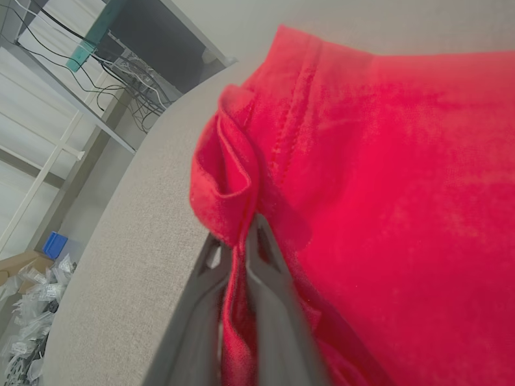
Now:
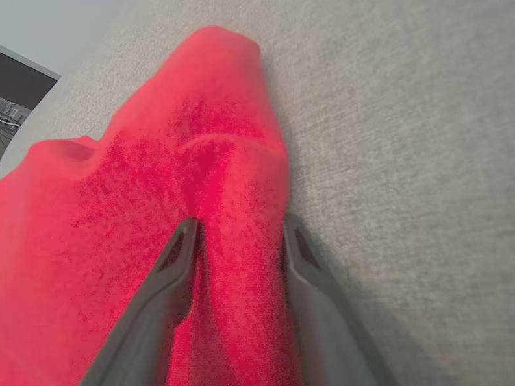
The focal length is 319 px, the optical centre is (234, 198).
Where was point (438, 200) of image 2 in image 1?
out of view
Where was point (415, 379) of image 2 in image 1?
out of view
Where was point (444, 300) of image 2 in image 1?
out of view
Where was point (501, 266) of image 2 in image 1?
out of view
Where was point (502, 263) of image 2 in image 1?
out of view
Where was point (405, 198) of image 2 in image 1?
out of view
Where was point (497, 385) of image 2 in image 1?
out of view
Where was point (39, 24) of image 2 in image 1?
out of view
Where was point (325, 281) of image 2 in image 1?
out of view
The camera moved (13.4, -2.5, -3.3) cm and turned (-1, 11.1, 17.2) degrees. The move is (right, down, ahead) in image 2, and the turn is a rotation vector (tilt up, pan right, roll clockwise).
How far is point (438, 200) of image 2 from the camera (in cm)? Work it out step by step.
Match in image 1: out of view, so can't triangulate
Estimated depth ≈ 7.4 cm
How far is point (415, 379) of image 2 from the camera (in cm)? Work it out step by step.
Match in image 1: out of view, so can't triangulate
Estimated depth ≈ 7.0 cm
